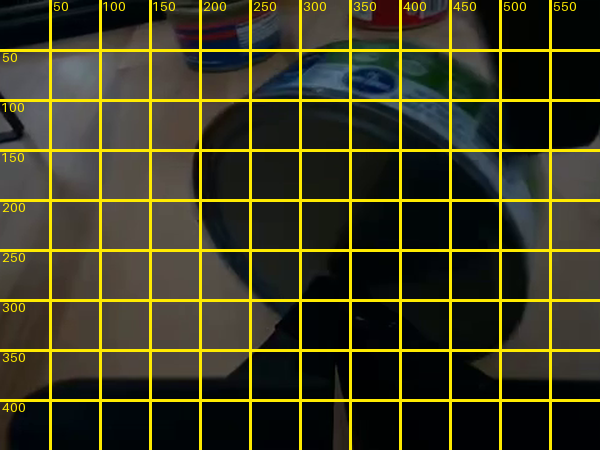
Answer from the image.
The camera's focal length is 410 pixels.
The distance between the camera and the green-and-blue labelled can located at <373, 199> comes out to 8 centimeters.
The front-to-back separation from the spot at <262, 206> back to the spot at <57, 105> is 19 centimeters.
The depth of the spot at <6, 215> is 20 centimeters.
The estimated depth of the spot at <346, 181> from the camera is 8 centimeters.
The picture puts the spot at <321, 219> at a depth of 9 centimeters.
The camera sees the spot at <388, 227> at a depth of 8 centimeters.
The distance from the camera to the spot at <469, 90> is 8 centimeters.
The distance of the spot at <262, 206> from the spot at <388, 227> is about 3 centimeters.
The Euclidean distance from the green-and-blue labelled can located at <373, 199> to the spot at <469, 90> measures 3 centimeters.
